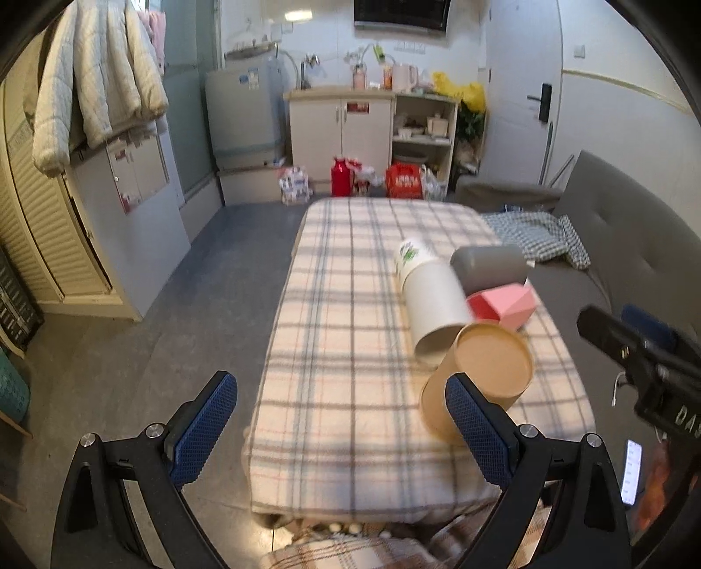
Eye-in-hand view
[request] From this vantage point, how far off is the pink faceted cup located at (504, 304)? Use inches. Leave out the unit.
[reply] 10.1
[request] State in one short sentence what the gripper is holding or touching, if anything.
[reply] The gripper isn't holding anything.
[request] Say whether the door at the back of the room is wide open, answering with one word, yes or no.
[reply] No
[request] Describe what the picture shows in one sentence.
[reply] A robot gripper's open jaws face a table with a plaid tablecloth and several cup-like containers on it, in a room with a grey sofa, a white door and a counter with cabinets at the back.
